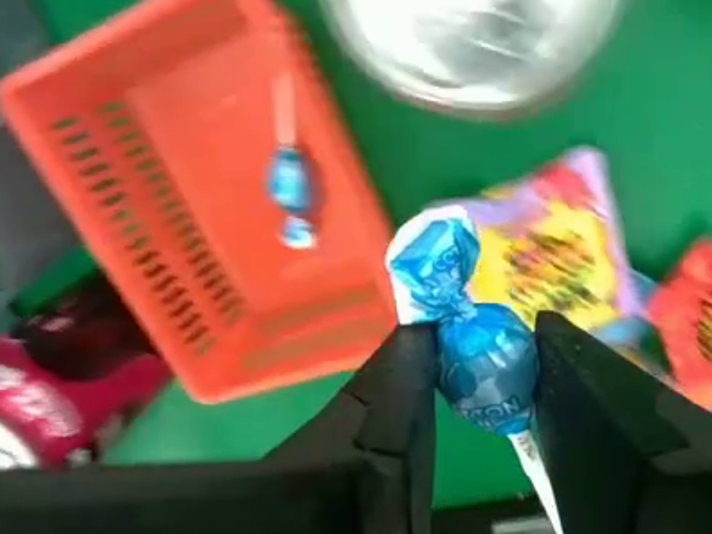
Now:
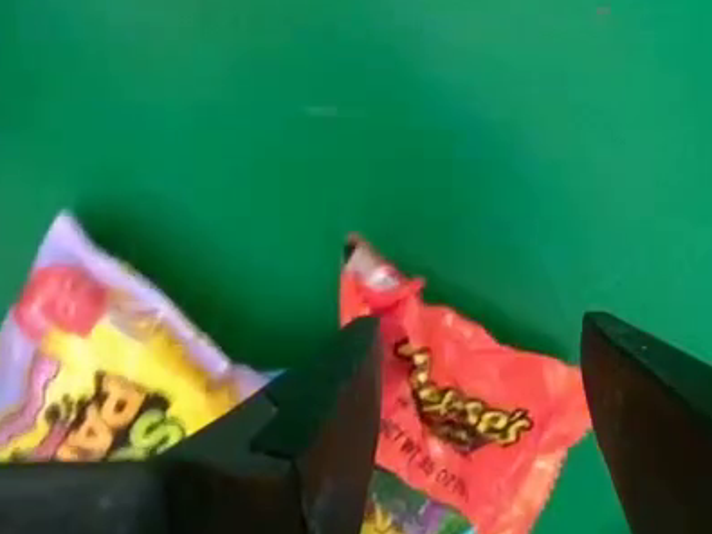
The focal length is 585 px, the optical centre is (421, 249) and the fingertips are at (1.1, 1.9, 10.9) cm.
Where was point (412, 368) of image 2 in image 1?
[708, 309]
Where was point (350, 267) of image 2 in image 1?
[705, 242]
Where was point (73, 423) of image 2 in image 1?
[547, 248]
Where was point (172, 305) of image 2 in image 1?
[615, 219]
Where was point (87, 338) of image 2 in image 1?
[572, 211]
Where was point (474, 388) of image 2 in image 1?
out of view
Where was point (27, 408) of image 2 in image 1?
[522, 228]
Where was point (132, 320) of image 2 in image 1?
[596, 215]
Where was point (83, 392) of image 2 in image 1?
[560, 237]
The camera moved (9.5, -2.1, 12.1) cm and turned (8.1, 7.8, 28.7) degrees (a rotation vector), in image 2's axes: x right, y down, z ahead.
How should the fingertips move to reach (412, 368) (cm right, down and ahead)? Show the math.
Match in image 1: (708, 309)
Lens distortion: small
Without the rotation = (708, 309) rotated by (-8.1, -7.8, -28.7) degrees = (633, 264)
Parallax in x = 633 - 412 = 221 px
Pixels from centre = 633 - 421 = 212 px
Depth = (focal length * move right - pixels from centre * move ahead) / parallax = (585 * 9.5 - 212 * 12.1) / 221 = (5557.5 - 2565.2) / 221 = 2992.3 / 221 = 13.5 cm
Right of the camera = (x - centre x) * depth / focal length = (412 - 421) * 13.5 / 585 = -0.2 cm
Down from the camera = (y - centre y) * depth / focal length = (368 - 249) * 13.5 / 585 = 2.7 cm
Offset = (right, down, depth) - fingertips = (-0.2, 2.7, 13.5) - (1.1, 1.9, 10.9) = (-1.3, 0.8, 2.6) cm
Between the fingers? no
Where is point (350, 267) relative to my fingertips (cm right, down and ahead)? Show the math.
Match in image 1: (705, 242)
Lens distortion: small
Without the rotation = (705, 242) rotated by (-8.1, -7.8, -28.7) degrees = (598, 211)
Parallax in x = 598 - 350 = 248 px
Pixels from centre = 598 - 421 = 177 px
Depth = (focal length * move right - pixels from centre * move ahead) / parallax = (585 * 9.5 - 177 * 12.1) / 248 = (5557.5 - 2141.7) / 248 = 3415.8 / 248 = 13.8 cm
Right of the camera = (x - centre x) * depth / focal length = (350 - 421) * 13.8 / 585 = -1.7 cm
Down from the camera = (y - centre y) * depth / focal length = (267 - 249) * 13.8 / 585 = 0.4 cm
Offset = (right, down, depth) - fingertips = (-1.7, 0.4, 13.8) - (1.1, 1.9, 10.9) = (-2.8, -1.5, 2.9) cm
Between the fingers? no
